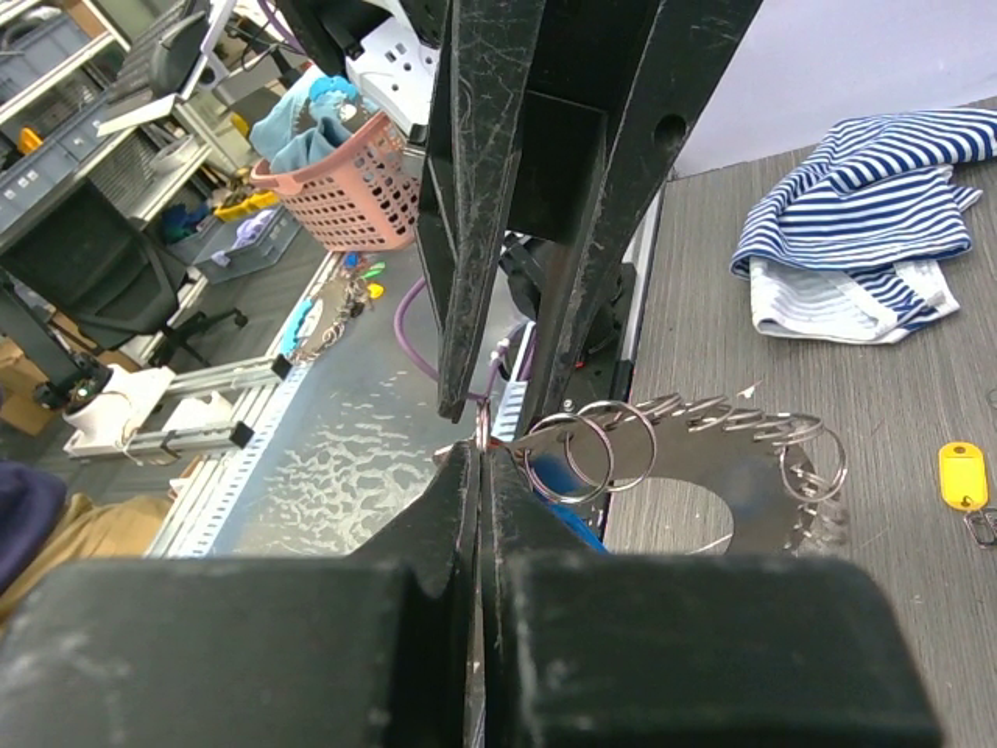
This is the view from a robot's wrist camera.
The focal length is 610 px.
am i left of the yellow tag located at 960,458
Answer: Yes.
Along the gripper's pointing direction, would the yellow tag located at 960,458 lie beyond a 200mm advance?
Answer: No.
